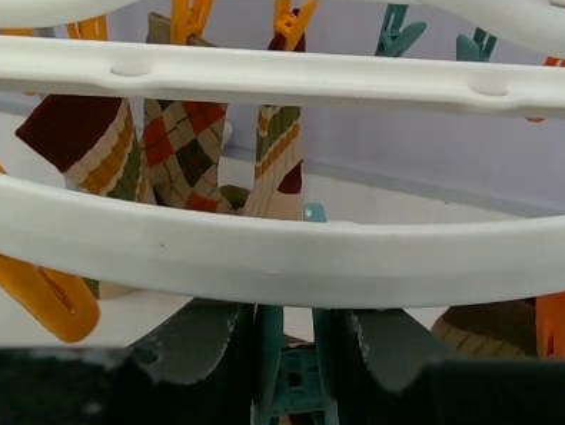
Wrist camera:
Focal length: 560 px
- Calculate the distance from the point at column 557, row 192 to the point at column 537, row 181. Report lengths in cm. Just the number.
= 2.9
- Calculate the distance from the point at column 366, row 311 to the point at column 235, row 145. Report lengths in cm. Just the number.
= 58.7
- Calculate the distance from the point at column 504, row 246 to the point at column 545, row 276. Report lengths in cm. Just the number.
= 1.2
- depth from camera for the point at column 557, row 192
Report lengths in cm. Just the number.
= 62.3
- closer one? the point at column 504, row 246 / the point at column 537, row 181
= point at column 504, row 246
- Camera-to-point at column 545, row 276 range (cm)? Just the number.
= 10.4
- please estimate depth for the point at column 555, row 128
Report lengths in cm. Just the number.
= 56.1
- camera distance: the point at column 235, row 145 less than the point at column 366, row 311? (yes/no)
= No.
